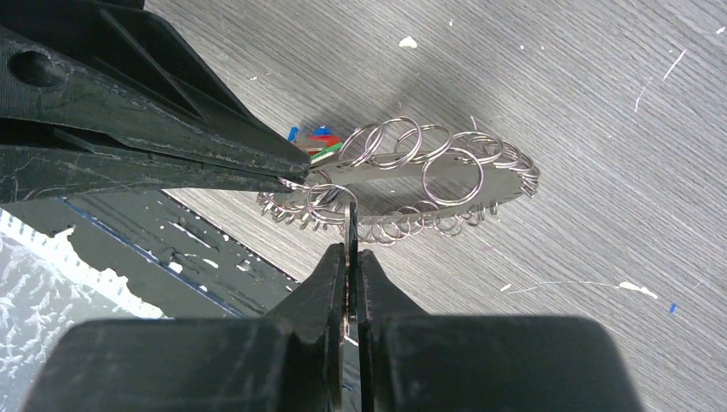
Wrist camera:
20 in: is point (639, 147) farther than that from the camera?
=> No.
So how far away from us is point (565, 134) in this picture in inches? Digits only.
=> 9.3
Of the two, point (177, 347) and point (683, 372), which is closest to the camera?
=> point (177, 347)
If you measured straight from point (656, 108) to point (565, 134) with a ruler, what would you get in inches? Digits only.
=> 2.0
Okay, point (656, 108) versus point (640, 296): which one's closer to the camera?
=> point (656, 108)
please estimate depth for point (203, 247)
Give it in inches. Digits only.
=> 11.8
